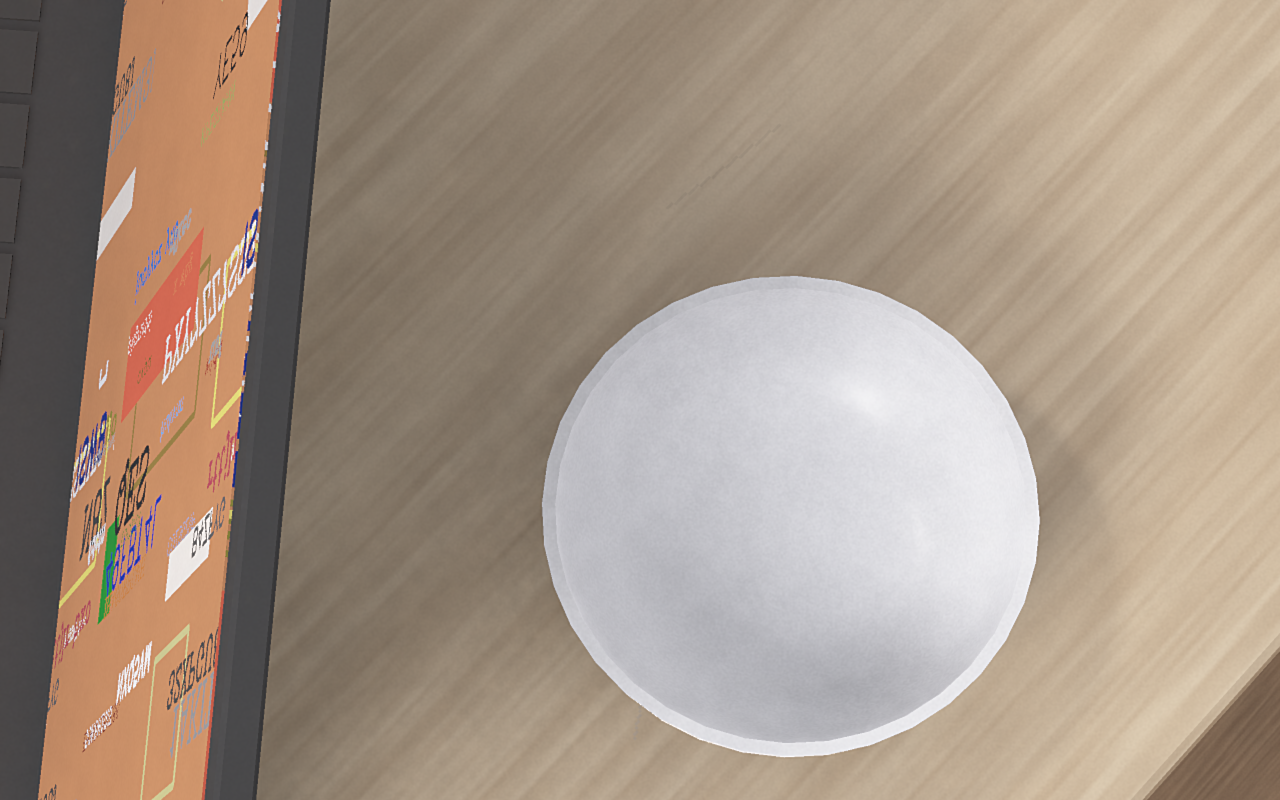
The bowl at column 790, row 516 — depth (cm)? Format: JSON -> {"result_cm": 99.9}
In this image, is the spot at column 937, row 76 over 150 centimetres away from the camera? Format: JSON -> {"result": false}
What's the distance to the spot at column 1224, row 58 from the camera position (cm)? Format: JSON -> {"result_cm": 103.9}
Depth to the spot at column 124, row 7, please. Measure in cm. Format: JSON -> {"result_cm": 101.3}
